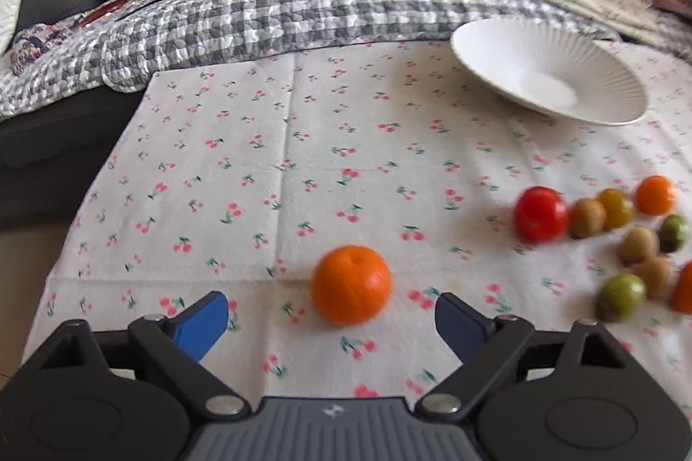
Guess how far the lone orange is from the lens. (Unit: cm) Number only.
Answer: 17.4
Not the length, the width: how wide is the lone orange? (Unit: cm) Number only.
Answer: 4.3
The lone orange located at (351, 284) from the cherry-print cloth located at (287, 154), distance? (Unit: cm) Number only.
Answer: 14.6
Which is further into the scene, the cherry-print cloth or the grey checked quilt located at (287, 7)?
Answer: grey checked quilt
